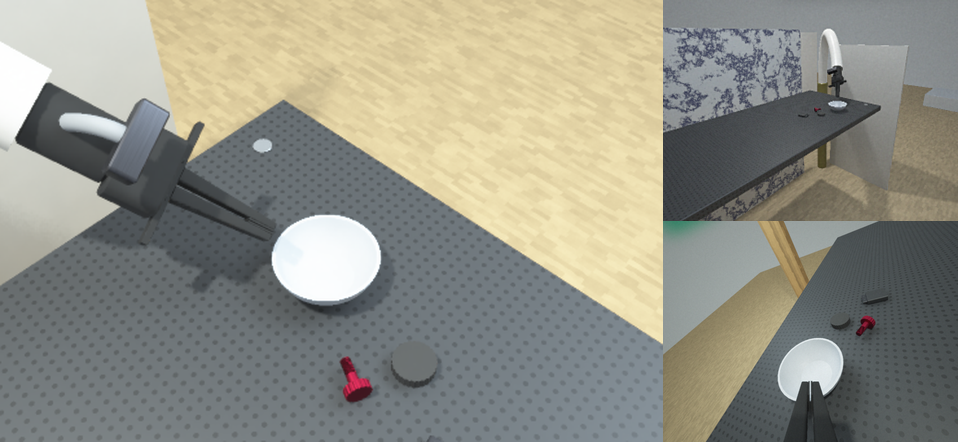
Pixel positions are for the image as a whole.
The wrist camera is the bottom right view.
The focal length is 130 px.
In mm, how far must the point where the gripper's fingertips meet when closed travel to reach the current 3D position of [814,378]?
73

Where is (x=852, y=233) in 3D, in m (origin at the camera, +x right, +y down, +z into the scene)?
(0.237, -0.557, 0.759)

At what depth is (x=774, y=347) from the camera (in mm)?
304

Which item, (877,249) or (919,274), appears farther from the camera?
(877,249)

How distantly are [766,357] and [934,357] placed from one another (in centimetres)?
28.1

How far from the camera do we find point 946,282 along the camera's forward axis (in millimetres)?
240

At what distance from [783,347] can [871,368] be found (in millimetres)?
181

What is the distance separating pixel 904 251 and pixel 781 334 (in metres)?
0.414

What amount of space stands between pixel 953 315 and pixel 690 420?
2.065m

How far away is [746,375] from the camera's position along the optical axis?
58.75 inches

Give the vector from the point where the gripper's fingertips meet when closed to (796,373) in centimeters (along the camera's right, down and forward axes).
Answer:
(-2.4, 1.2, 8.3)

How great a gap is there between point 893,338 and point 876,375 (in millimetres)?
68

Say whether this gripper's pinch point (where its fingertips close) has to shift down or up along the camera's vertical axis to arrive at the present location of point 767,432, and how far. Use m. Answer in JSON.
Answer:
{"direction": "down", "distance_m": 0.080}

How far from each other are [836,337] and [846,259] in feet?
1.315

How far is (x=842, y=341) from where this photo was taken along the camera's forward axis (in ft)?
0.785

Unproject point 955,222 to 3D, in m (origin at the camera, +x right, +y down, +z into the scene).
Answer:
(0.418, -0.316, 0.384)

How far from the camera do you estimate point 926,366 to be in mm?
162

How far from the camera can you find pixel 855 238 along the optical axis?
67.1cm

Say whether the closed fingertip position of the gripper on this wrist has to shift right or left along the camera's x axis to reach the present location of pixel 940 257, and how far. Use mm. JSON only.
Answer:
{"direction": "right", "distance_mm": 290}

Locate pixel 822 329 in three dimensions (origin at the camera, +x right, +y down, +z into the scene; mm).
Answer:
(26, -4, 284)

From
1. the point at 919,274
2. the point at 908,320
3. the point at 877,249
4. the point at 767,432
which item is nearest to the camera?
the point at 767,432

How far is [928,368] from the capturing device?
0.525 ft

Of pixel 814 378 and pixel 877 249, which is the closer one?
pixel 814 378

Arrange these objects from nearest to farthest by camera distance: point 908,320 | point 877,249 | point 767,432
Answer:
1. point 767,432
2. point 908,320
3. point 877,249

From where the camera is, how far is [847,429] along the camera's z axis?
149mm

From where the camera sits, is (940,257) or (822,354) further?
(940,257)

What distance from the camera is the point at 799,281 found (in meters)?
1.583
